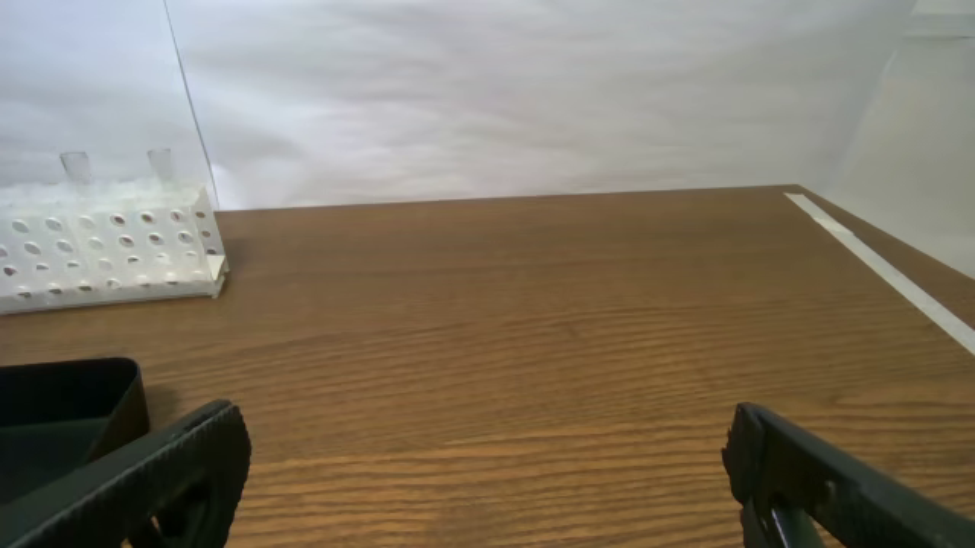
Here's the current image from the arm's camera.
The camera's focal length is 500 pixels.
<question>I'd like the distance from the camera to the black tray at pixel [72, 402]. (Unit: mm)</question>
<answer>317 mm from the camera.</answer>
<question>side-to-side offset of the black tray from fingertips
(Unit: mm)</question>
<answer>My estimate is 267 mm to the left.</answer>
